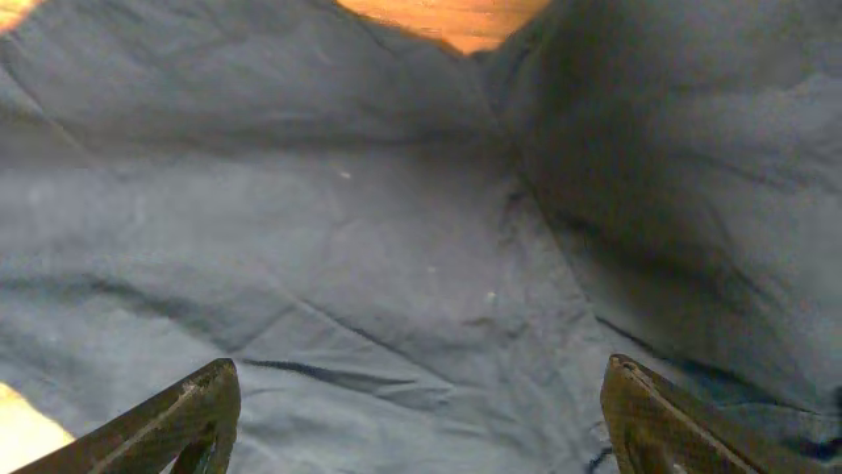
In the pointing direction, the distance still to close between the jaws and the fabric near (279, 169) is 0.182 m.
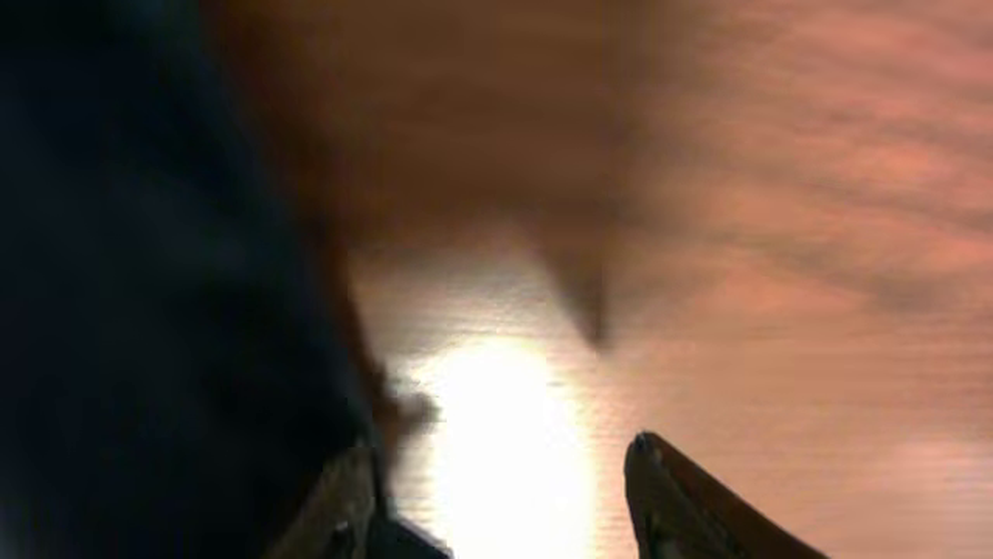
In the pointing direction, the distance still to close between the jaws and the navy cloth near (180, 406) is 0.009 m.
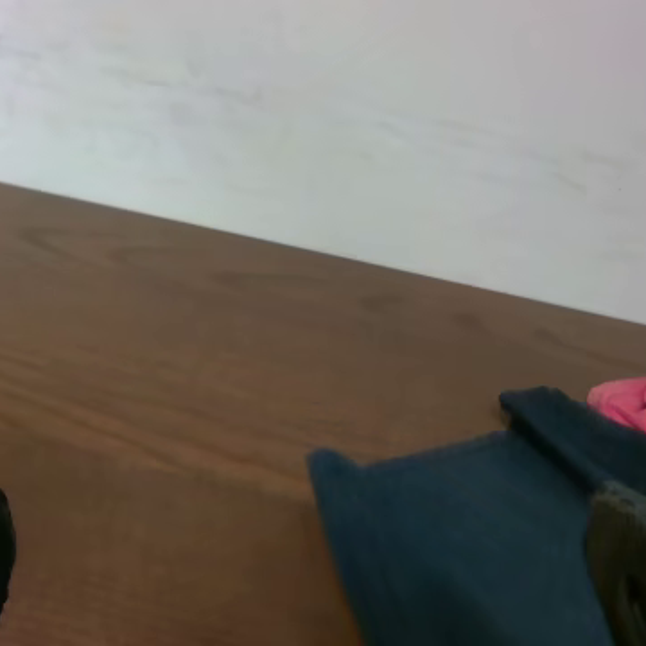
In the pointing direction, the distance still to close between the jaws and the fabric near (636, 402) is 0.307 m.
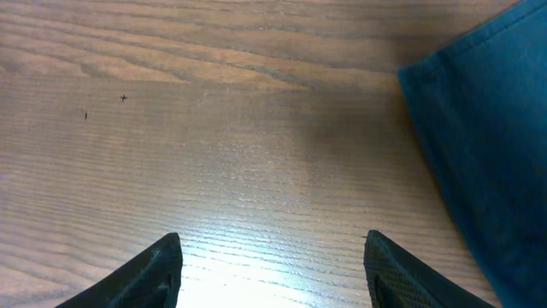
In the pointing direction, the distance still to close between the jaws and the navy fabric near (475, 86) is 0.137 m.
